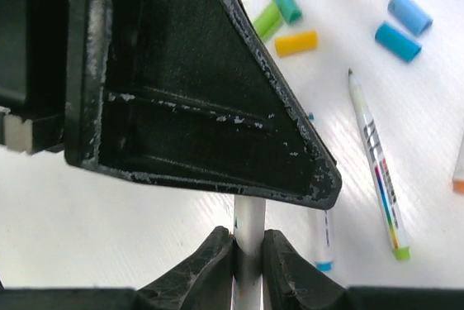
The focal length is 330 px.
Input: how big is the blue cap at (389,36) lengthwise
Output: approx. 3.1 cm
Input: What's the z-distance of the white pen barrel at (249,208) from the camera?
Output: approx. 13.0 cm
Input: Can you estimate how far the blue cap at (389,36) is from the white pen barrel at (249,208)?
Output: approx. 16.7 cm
